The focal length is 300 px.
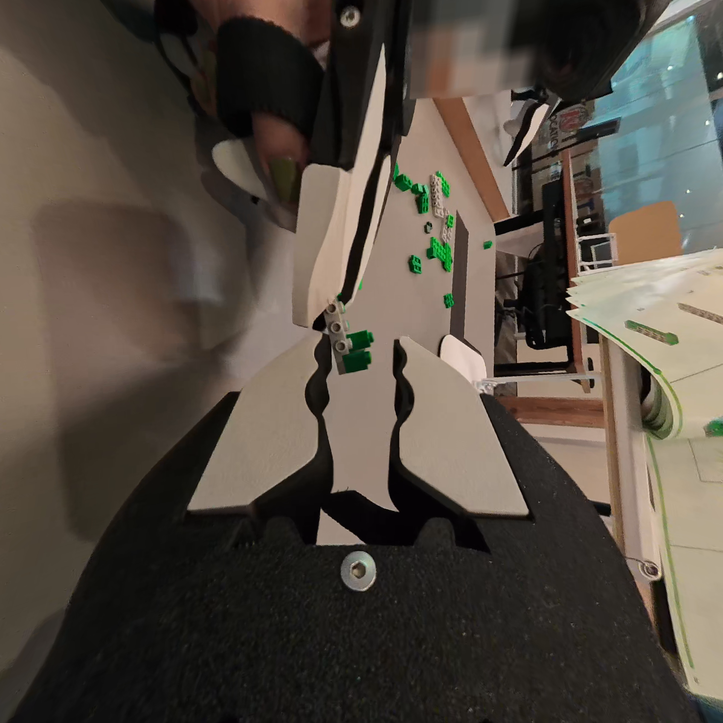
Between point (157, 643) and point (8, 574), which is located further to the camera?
point (8, 574)

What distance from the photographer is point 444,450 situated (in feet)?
0.25

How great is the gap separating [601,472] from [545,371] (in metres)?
1.98

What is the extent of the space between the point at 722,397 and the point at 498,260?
3.28 metres

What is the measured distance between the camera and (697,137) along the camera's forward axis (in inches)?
126.82

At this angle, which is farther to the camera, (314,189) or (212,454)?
(314,189)

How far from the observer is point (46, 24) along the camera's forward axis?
108 mm

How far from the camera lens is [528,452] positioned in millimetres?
75

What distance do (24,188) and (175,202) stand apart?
0.05m

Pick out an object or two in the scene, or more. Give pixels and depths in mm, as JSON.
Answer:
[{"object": "assembly", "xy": [348, 346], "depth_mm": 131}, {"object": "instruction booklet", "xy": [665, 351], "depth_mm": 232}]

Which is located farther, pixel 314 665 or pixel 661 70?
pixel 661 70

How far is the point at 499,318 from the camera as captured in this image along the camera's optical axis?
245.2 cm

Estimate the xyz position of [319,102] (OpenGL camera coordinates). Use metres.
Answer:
(-0.013, 0.079, -0.092)

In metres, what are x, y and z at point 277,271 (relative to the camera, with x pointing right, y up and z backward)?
(-0.050, 0.053, -0.180)

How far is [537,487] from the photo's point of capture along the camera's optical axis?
0.07 meters

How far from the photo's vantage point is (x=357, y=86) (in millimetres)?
87

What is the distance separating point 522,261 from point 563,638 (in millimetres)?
4503

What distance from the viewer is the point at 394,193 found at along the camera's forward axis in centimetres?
29.2
